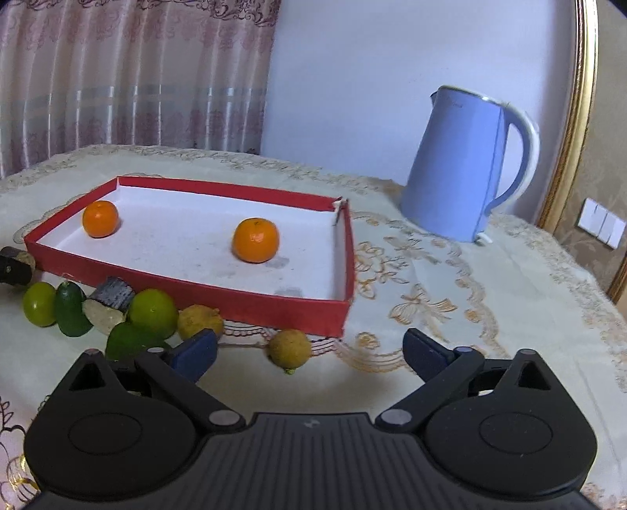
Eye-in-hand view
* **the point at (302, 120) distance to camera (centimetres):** 116.3
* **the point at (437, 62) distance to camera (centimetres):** 79.6
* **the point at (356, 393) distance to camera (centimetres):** 16.7
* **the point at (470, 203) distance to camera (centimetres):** 38.0
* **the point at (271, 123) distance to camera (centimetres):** 124.4
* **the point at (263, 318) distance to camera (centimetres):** 19.5
